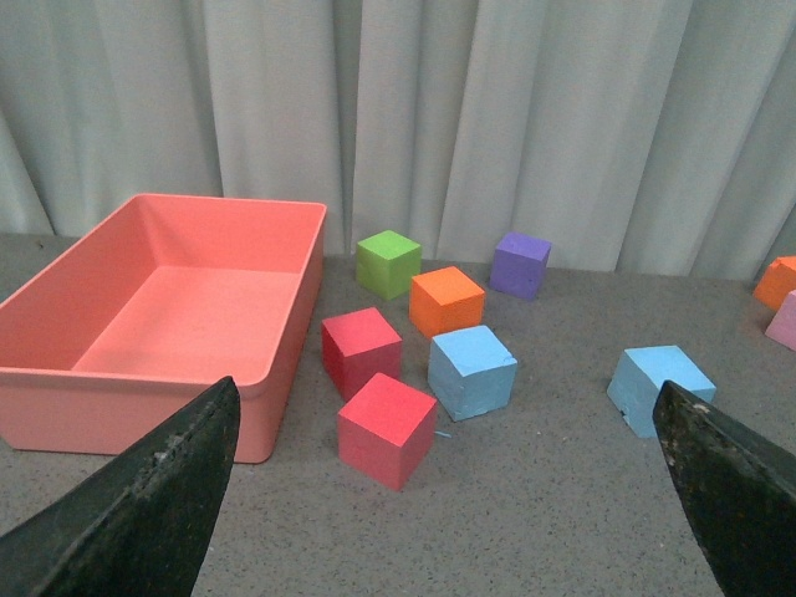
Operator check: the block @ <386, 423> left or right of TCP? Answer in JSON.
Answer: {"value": "left"}
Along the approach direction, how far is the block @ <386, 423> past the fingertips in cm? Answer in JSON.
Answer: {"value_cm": 21.0}
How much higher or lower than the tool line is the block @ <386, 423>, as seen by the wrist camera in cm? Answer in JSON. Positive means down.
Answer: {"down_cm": 20.6}
